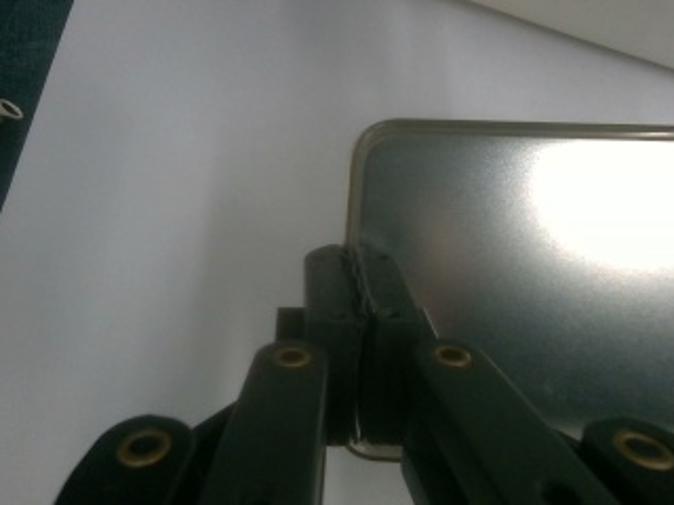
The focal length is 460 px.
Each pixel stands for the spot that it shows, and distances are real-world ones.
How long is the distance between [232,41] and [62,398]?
0.499 feet

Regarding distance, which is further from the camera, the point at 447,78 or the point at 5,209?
the point at 447,78

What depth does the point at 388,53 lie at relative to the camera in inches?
8.66

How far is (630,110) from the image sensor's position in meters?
0.269

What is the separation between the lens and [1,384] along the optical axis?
12.5cm

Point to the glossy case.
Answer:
(576, 285)

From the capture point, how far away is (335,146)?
192 mm

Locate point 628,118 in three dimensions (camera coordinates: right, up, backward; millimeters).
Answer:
(162, 75, -266)

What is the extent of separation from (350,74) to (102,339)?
0.495 feet

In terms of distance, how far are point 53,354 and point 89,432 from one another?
0.026 meters

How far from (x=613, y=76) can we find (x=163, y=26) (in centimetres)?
24.8

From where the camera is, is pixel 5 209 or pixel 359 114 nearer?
pixel 5 209

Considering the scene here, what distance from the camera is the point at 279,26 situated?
203 mm

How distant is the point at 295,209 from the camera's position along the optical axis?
176 millimetres

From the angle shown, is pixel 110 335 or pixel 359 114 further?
pixel 359 114

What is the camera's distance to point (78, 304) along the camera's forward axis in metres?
0.139

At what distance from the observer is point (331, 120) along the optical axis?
195mm

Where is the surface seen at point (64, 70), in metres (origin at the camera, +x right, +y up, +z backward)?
(-0.101, 0.067, -0.162)
